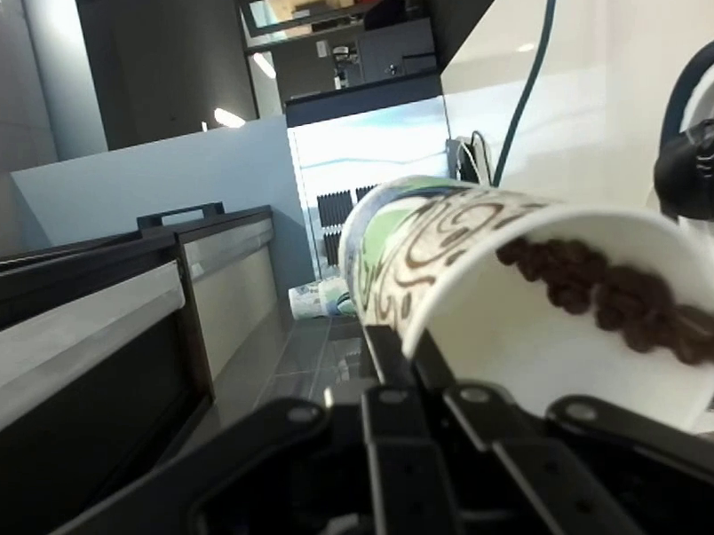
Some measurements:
Question: Is the held cup at pixel (437, 246) more than 0.1 m from where the picture was taken?
a: Yes
b: No
Answer: a

Question: Depth to the surface at (489, 130), please.
a: 0.84 m
b: 1.38 m
c: 0.31 m
d: 0.51 m
Answer: b

Question: Measure how far the surface at (117, 91) and the held cup at pixel (437, 246) are from each other.
a: 4.42 m
b: 27.97 m
c: 15.12 m
d: 8.18 m
Answer: a

Question: Compare the depth of the surface at (330, 153) and the surface at (162, 23). Which is farther?
a: the surface at (162, 23)
b: the surface at (330, 153)
Answer: a

Question: Estimate how far from the lens the surface at (67, 106) is.
a: 2.07 m
b: 0.59 m
c: 3.85 m
d: 1.11 m
Answer: c

